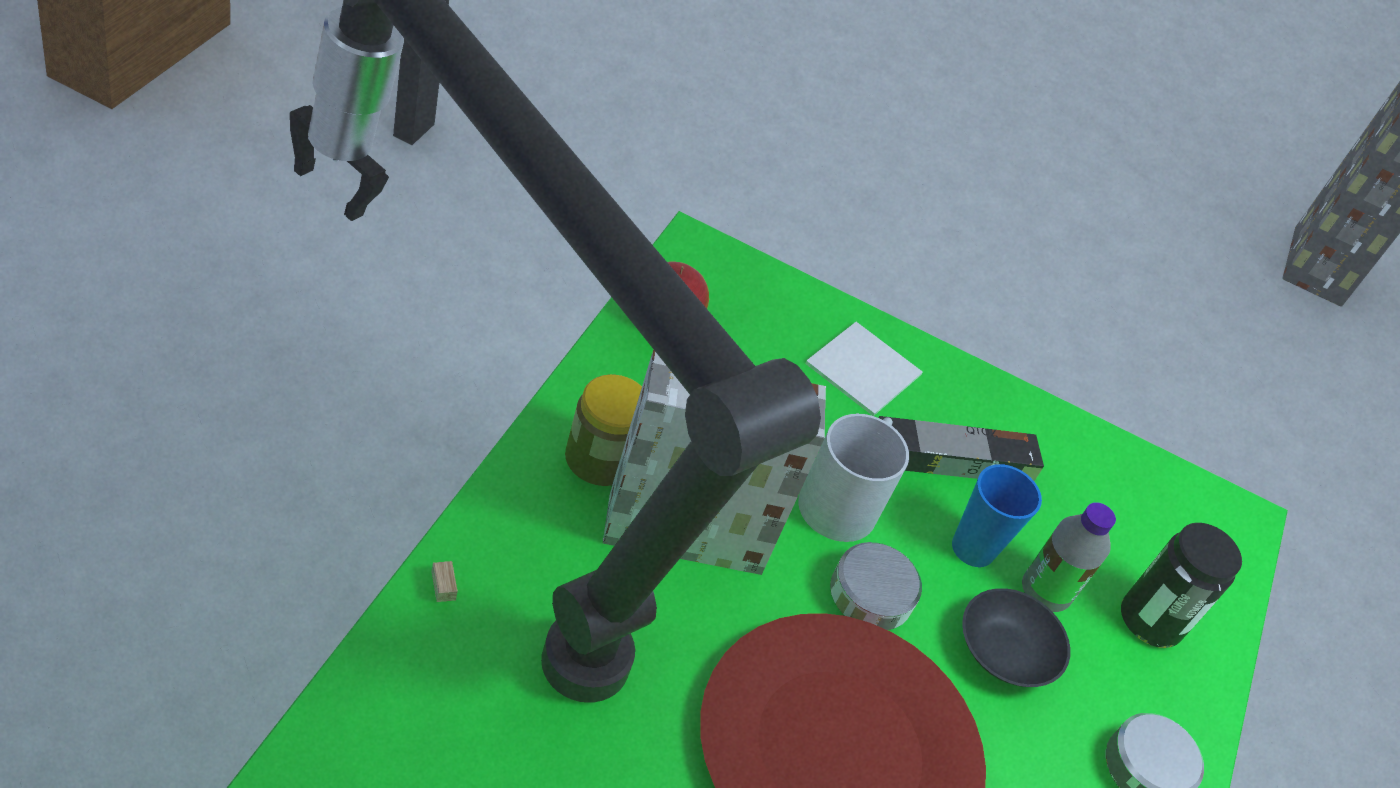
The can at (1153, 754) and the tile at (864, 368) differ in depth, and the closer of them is the can.
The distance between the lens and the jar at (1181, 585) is 4.6 ft.
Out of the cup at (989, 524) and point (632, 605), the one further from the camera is the cup at (989, 524).
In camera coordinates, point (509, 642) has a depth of 4.3 ft.
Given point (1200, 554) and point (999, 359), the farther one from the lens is point (999, 359).
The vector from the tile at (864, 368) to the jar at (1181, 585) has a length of 1.4 ft.
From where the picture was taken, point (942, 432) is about 5.1 ft away.
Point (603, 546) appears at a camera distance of 4.6 ft.
